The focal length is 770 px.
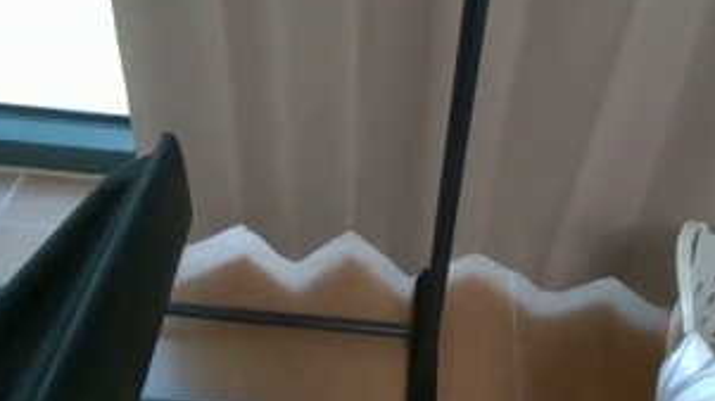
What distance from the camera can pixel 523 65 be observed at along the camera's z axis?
0.996 meters

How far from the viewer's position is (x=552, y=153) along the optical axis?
1.030 metres

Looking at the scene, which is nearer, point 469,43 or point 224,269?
point 469,43

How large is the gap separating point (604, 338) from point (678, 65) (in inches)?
16.41

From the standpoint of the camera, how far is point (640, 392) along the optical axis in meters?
1.046

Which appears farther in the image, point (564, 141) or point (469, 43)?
point (564, 141)

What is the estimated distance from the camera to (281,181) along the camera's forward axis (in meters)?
1.077

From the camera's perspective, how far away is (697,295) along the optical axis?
2.651 feet

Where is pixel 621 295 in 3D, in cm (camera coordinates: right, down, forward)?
(40.9, 14.7, 116.7)

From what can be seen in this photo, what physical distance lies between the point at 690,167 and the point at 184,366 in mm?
725

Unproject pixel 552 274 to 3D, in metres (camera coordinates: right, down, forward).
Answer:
(0.291, 0.110, 1.127)

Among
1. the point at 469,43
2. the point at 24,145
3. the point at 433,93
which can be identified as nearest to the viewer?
the point at 469,43

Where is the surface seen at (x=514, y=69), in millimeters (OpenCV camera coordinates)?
(208, -170, 1007)

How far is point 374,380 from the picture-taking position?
3.432 ft

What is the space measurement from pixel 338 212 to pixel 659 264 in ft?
1.565

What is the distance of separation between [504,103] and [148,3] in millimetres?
467

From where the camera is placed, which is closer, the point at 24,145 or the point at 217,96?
the point at 217,96

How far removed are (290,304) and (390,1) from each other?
0.468m

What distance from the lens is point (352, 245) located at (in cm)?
124.4

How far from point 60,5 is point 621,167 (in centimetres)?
89.6

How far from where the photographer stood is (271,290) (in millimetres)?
1173

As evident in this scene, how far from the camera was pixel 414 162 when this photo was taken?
41.52 inches

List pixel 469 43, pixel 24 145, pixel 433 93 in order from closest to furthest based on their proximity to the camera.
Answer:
pixel 469 43, pixel 433 93, pixel 24 145
